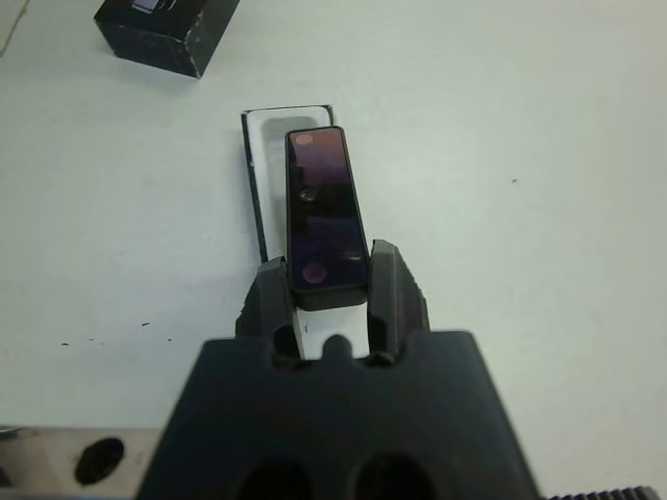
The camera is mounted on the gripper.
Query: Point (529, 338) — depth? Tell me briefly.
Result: 6.8 inches.
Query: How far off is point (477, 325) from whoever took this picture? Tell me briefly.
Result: Maybe 6.7 inches.
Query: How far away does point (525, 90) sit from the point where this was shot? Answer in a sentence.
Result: The camera is 8.5 inches from point (525, 90).
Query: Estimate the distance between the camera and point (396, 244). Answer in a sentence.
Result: The camera is 6.8 inches from point (396, 244).
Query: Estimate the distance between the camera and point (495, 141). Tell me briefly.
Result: Maybe 7.9 inches.
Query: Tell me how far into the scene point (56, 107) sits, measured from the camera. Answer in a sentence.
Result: I'd say 6.6 inches.
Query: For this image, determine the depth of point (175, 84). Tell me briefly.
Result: About 7.1 inches.
